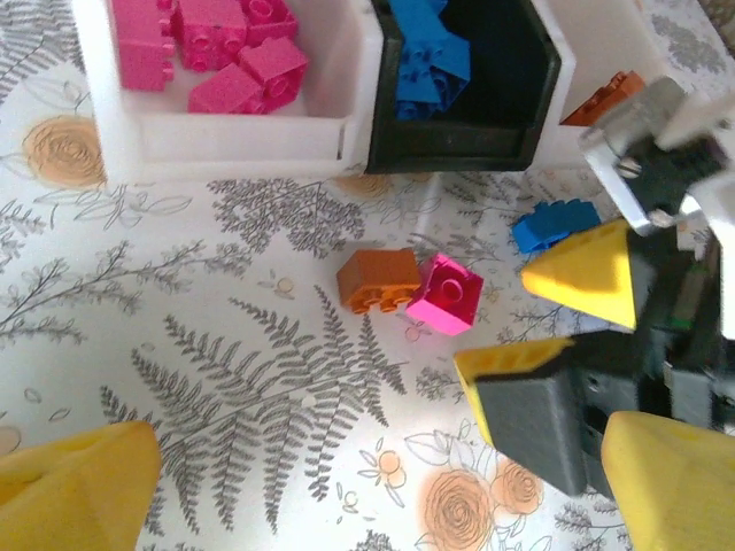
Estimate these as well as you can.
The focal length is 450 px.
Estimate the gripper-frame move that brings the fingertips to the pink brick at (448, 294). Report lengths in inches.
Right 1.5in, down 1.6in and forward 5.5in.
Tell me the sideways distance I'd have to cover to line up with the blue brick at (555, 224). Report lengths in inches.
Right 4.4in.
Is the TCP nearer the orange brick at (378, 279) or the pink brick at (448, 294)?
The orange brick.
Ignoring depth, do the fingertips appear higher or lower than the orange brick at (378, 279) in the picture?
Lower.
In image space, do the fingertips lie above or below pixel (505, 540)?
Above.
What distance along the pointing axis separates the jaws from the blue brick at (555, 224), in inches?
7.6in.
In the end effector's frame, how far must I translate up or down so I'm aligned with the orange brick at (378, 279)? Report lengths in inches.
Down 0.9in.
